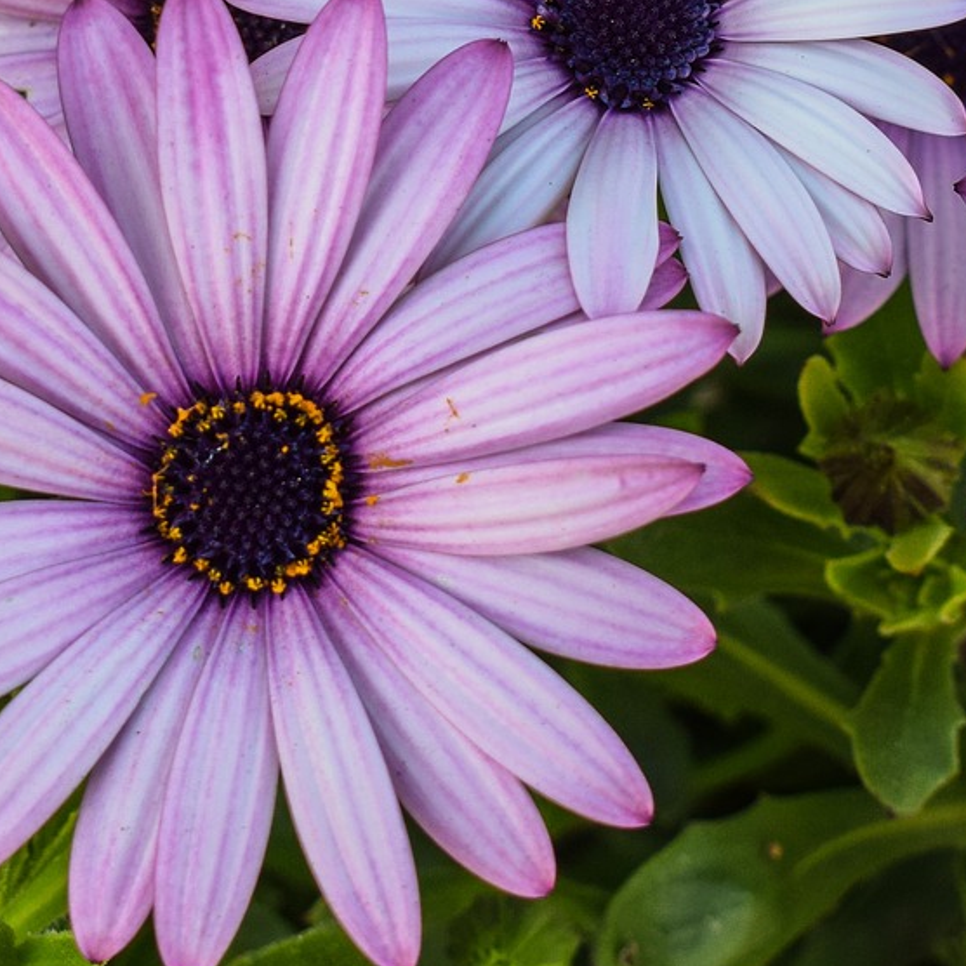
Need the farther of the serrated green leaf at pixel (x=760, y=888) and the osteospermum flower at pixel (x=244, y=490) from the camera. Of the serrated green leaf at pixel (x=760, y=888) and the osteospermum flower at pixel (x=244, y=490), the one farther from the camera is the serrated green leaf.
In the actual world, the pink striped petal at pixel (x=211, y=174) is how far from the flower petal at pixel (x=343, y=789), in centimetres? A string stretched from the pink striped petal at pixel (x=211, y=174) to the flower petal at pixel (x=343, y=789) would measure 4.1 cm.
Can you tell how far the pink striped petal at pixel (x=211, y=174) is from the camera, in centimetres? From the viewpoint of this photo, the pink striped petal at pixel (x=211, y=174) is 20.4 cm away.
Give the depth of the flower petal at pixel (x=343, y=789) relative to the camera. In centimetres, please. The range from the camera to the flower petal at pixel (x=343, y=789) is 20.1 cm.
